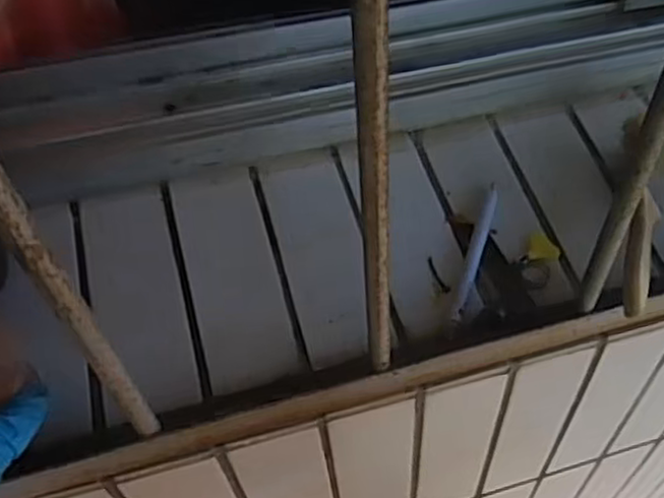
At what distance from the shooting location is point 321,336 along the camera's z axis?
0.477 m

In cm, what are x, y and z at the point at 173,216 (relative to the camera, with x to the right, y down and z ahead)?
(-11.2, -2.1, 54.3)

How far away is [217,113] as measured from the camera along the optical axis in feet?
1.873

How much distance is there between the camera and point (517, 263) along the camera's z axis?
500 mm

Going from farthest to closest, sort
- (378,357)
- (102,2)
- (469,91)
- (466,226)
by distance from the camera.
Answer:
(102,2), (469,91), (466,226), (378,357)

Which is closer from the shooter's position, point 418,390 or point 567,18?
point 418,390

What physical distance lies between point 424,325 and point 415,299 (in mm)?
23

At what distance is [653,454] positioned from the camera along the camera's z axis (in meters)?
0.739

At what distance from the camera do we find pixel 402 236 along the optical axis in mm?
526

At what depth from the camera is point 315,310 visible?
489 mm

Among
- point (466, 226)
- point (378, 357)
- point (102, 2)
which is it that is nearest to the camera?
point (378, 357)

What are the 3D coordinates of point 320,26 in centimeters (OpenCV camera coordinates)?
(-0.5, -18.0, 62.5)

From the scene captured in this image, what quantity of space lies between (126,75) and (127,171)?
8.6 cm

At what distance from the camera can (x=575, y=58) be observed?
0.578 metres

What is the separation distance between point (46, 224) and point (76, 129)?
70mm

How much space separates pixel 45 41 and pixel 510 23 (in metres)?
0.390

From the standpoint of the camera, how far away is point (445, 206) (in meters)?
0.537

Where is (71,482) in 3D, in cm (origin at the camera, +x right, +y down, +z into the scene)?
(-14.8, 13.6, 42.1)

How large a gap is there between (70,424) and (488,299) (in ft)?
0.908

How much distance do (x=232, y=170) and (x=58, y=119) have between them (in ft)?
0.399

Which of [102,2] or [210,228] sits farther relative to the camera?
[102,2]

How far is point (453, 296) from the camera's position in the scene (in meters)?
0.488
